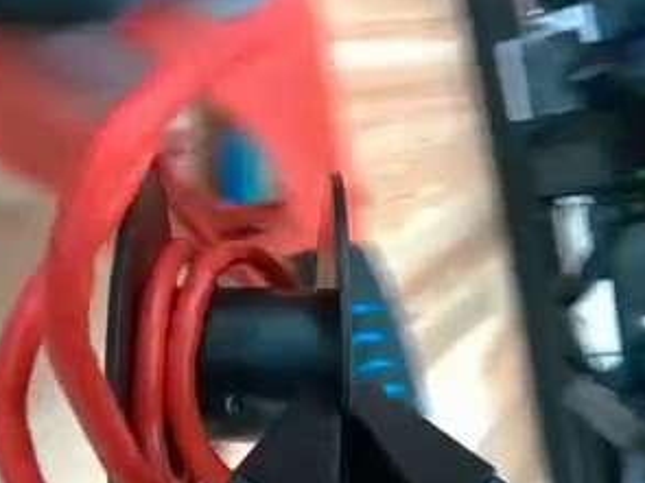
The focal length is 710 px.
Question: Ranking the spot at column 462, row 158 and the spot at column 552, row 99 by distance from the camera, which comes out farther?
Answer: The spot at column 552, row 99.

Question: Could you work out the distance between the spot at column 580, row 470 and the spot at column 420, row 438? (Unit: cm)
Answer: 48.3 cm.

Question: How far from the camera would you say the spot at column 580, row 470 is? (Unit: cm)
Answer: 51.0 cm.

Question: Tell me the distance from the camera to the spot at column 420, row 438. (Unit: cm)
Answer: 8.1 cm.

